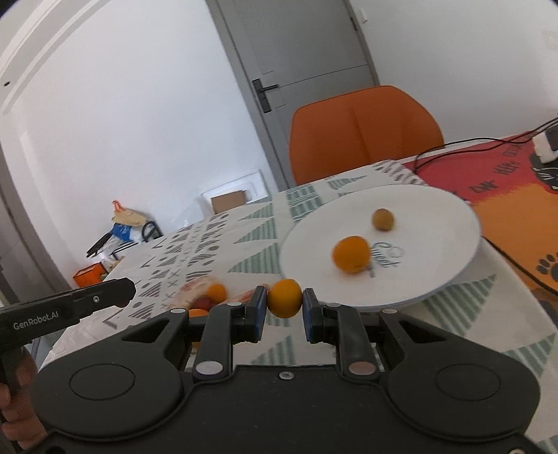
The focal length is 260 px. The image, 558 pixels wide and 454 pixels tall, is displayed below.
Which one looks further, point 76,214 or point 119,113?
point 76,214

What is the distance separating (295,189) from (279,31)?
1411 millimetres

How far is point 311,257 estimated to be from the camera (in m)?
0.281

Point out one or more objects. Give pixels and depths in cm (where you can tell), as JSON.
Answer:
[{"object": "small brown fruit", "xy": [382, 218], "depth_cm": 28.9}, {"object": "red-orange mat", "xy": [506, 196], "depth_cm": 26.9}, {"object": "white bowl", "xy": [432, 279]}]

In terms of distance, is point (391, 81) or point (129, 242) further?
point (129, 242)

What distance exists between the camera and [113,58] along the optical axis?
1.284 metres

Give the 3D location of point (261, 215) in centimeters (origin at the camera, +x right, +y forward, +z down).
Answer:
(-4.8, 47.9, -2.9)

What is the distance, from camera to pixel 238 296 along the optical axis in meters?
0.267

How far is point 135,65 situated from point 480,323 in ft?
6.930

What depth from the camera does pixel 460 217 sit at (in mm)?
220

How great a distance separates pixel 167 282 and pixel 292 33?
1651 millimetres

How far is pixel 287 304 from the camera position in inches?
4.82

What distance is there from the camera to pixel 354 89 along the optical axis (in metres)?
1.487

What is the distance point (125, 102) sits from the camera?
57.36 inches

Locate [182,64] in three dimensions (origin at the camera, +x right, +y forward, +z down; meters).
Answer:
(-0.697, 1.380, -1.108)

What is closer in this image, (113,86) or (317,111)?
(317,111)

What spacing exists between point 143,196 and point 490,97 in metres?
2.160

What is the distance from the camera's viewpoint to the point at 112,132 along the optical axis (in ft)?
5.058
